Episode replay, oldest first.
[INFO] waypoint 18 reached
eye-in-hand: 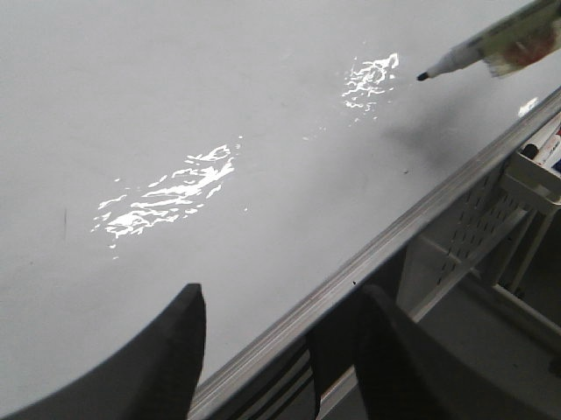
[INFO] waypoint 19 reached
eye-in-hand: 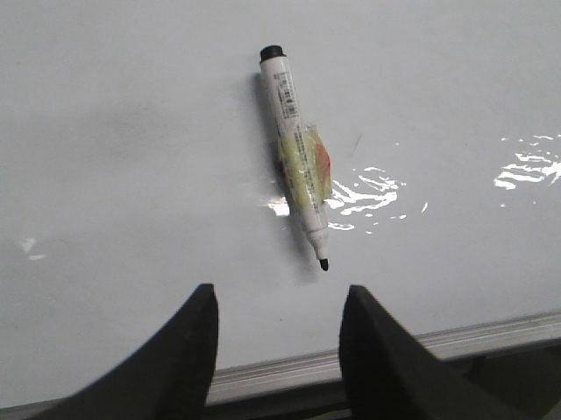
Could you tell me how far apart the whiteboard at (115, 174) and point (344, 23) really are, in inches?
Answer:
6.4 in
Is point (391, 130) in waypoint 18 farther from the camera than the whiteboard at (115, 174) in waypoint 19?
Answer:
yes
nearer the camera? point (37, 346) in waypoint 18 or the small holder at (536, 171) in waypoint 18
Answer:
point (37, 346) in waypoint 18
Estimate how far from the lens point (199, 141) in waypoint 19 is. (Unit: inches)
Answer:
10.1 in
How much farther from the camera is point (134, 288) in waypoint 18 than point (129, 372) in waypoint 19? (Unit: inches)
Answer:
7.0 in
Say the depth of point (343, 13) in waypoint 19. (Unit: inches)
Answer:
10.3 in
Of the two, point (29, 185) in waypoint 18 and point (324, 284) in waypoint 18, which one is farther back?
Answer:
point (324, 284) in waypoint 18
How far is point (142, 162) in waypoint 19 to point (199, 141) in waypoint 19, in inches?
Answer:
1.4 in
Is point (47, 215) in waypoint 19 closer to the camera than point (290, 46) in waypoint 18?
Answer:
yes
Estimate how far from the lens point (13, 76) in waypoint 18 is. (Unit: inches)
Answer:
9.0 in
